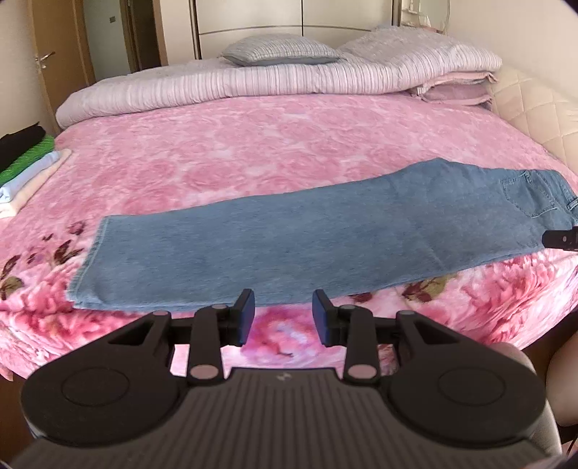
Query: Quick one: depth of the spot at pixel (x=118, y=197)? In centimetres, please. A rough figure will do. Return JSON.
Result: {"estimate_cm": 44}
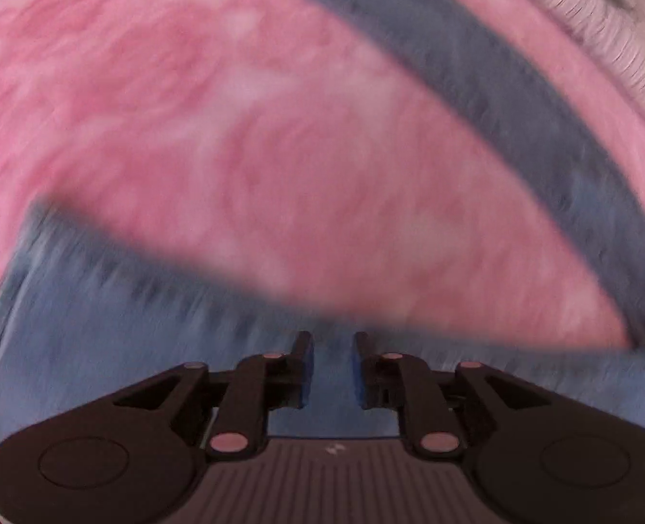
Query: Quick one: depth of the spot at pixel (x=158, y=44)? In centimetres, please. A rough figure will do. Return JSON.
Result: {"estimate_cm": 19}
